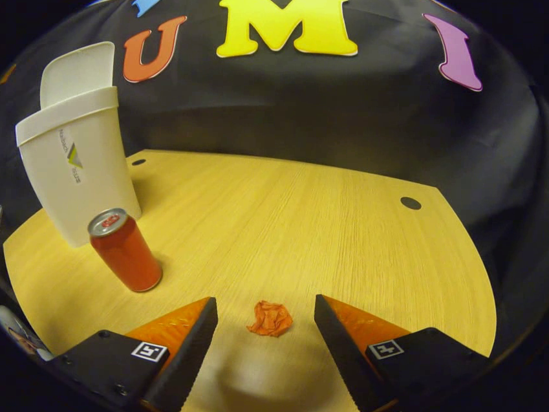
Relative to the camera, the can at (x=125, y=251) sits at a depth of 17.5 cm.
The depth of the point at (x=341, y=205) is 41.7 cm.
The depth of the wooden desktop at (x=303, y=224) is 36.0 cm.
